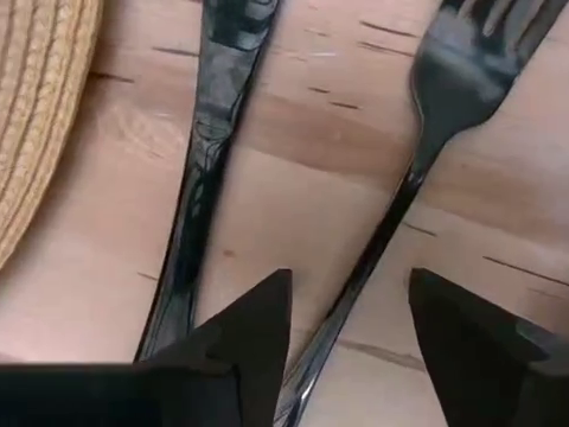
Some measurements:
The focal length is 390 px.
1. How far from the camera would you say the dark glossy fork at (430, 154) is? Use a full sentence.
In camera coordinates, the dark glossy fork at (430, 154) has a depth of 10.1 cm.
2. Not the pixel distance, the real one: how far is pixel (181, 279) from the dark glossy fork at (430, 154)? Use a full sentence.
The distance of pixel (181, 279) from the dark glossy fork at (430, 154) is about 8.1 cm.
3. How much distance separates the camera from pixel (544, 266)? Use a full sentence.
The estimated depth of pixel (544, 266) from the camera is 10.6 cm.
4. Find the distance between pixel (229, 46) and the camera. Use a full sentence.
The z-distance from the camera to pixel (229, 46) is 10.1 cm.
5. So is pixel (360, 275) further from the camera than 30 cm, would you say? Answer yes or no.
No.
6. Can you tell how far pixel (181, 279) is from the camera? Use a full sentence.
The camera depth at pixel (181, 279) is 11.9 cm.
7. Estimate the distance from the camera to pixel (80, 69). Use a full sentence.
Measured from the camera, pixel (80, 69) is 10.4 cm away.
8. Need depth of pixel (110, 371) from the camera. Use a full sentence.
The distance between the lens and pixel (110, 371) is 3.5 cm.
